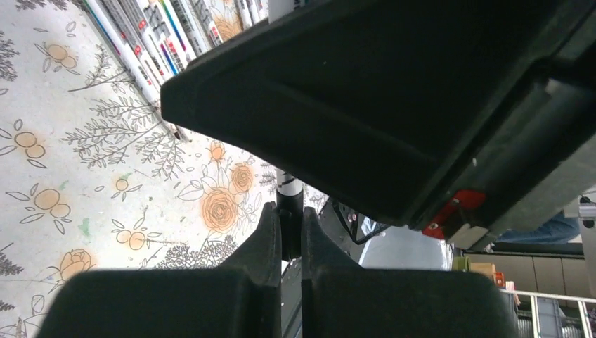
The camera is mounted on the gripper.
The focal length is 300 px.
[request] the depth at the spot at [271, 70]?
(A) 29 mm
(B) 76 mm
(C) 47 mm
(D) 18 mm
[reply] (B) 76 mm
[request] Measure the spot at [277, 111] to the spot at [299, 74], straight line.
[reply] 12 mm.
[request] Tell me if the spot at [282, 228] is nearer to the camera than 80 mm.
(A) No
(B) Yes
[reply] (A) No
[request] Range to the spot at [277, 111]?
(A) 166 mm
(B) 82 mm
[reply] (B) 82 mm
[request] How far does the spot at [293, 64] lie from the point of view of this shot?
(A) 246 mm
(B) 40 mm
(C) 73 mm
(D) 134 mm
[reply] (C) 73 mm
[request] distance from camera to the spot at [420, 272]?
(A) 82 mm
(B) 34 mm
(C) 53 mm
(D) 127 mm
[reply] (B) 34 mm
